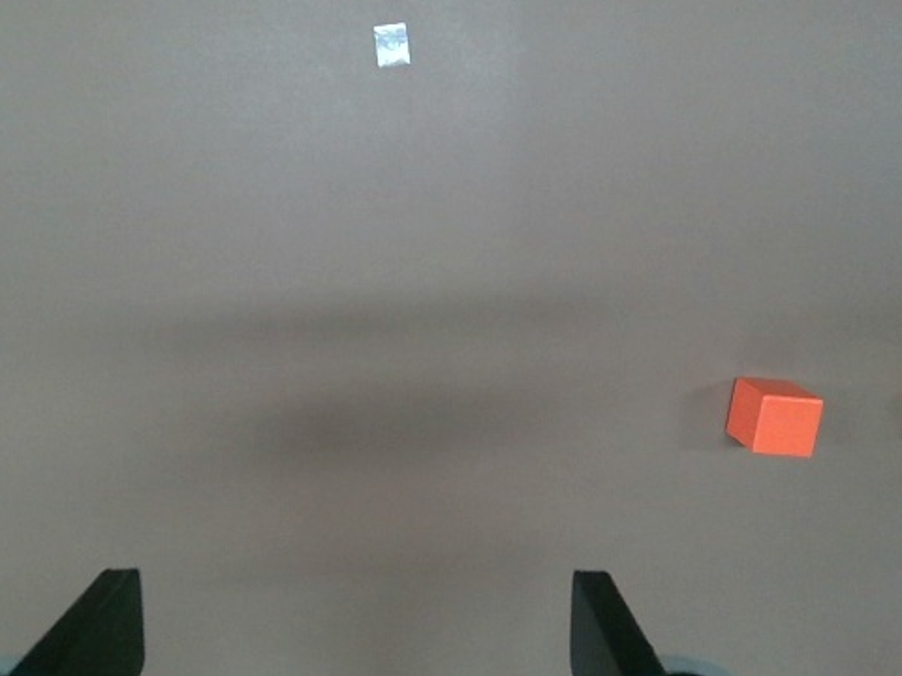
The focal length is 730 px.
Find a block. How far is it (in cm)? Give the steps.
Location: (773, 419)
Edges: (768, 453), (781, 381)
Size in pixels = √((781 − 768)² + (453 − 381)²) = 73 px
True size ≈ 6.0 cm
Distance = focal length × true size ÷ size in pixels = 730 × 6.0 ÷ 73 = 60.0 cm
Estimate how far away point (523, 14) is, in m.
0.546
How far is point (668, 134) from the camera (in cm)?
56.9
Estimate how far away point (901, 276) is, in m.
0.601
